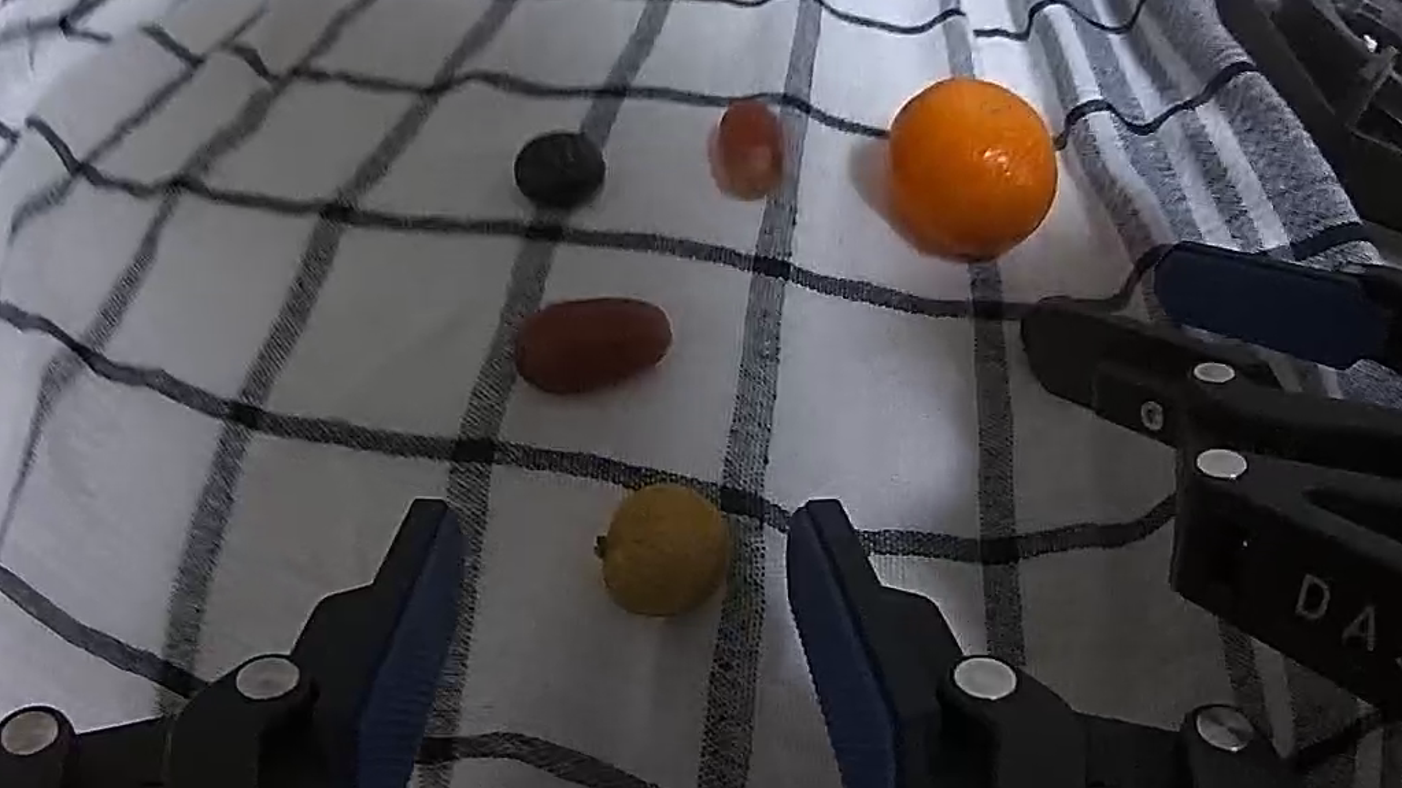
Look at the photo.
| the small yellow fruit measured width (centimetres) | 2.2 |
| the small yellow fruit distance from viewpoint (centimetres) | 13.5 |
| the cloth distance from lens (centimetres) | 18.3 |
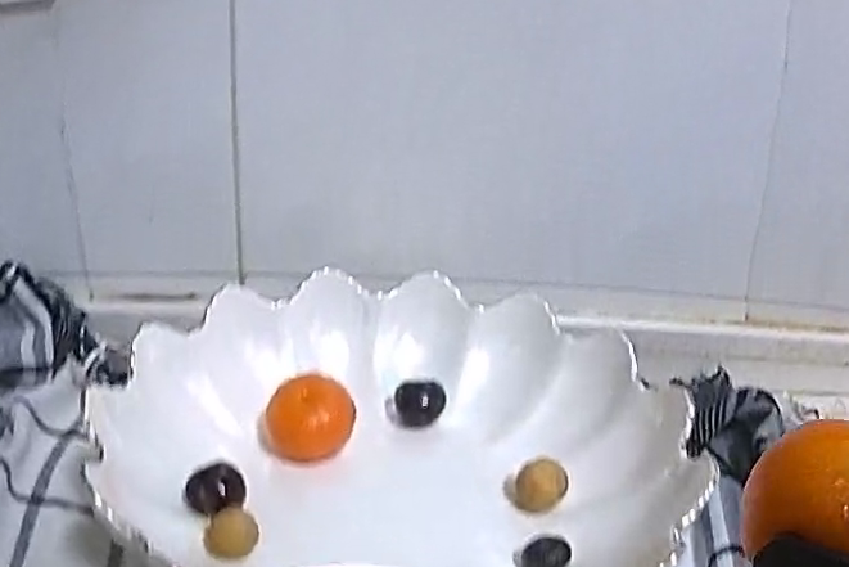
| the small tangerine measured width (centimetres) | 4.5 |
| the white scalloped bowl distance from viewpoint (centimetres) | 41.4 |
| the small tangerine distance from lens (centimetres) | 39.9 |
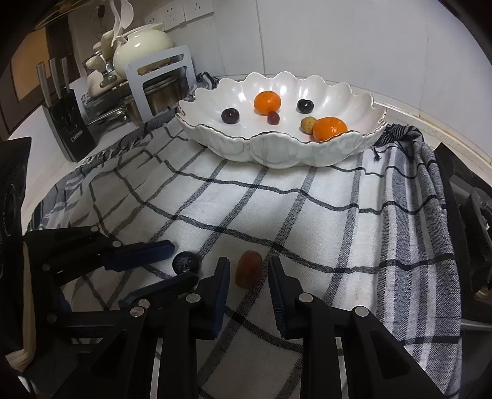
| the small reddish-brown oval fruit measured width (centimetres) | 1.8 |
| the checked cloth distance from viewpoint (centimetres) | 16.3 |
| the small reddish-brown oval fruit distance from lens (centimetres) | 12.8 |
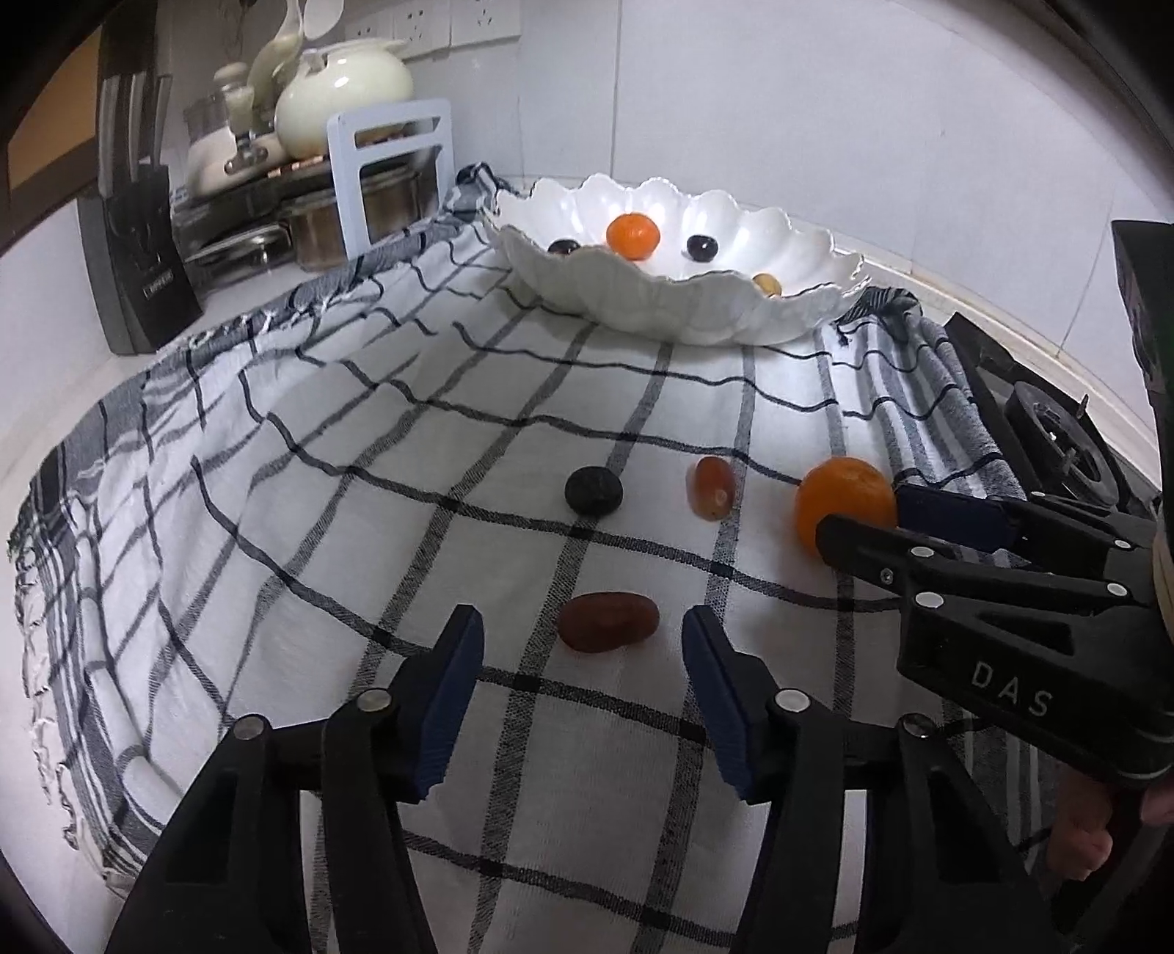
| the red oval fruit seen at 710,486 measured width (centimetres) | 2.1 |
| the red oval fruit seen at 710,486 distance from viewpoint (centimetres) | 17.6 |
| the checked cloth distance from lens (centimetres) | 19.5 |
